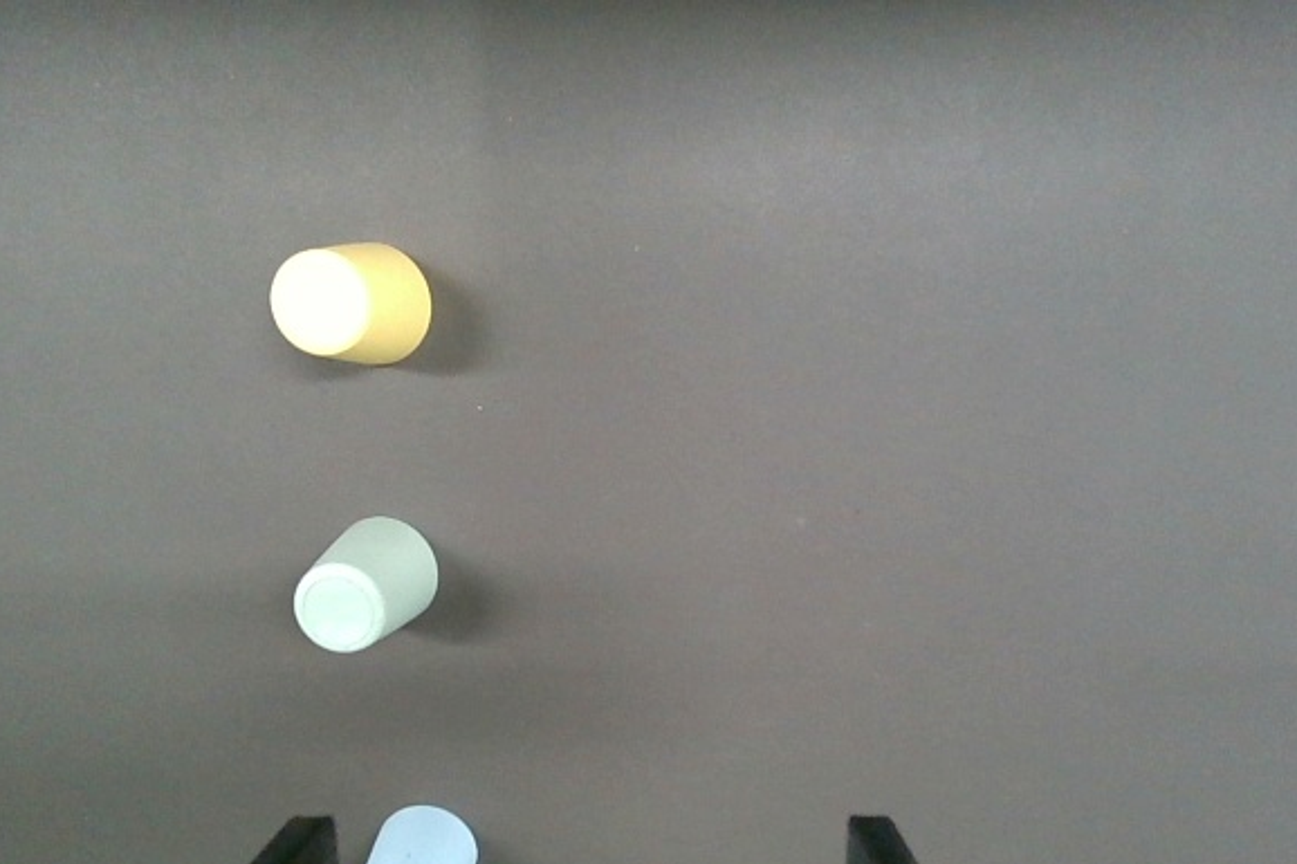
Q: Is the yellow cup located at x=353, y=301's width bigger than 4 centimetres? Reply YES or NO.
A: YES.
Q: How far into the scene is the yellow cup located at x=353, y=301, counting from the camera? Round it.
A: Roughly 47 centimetres.
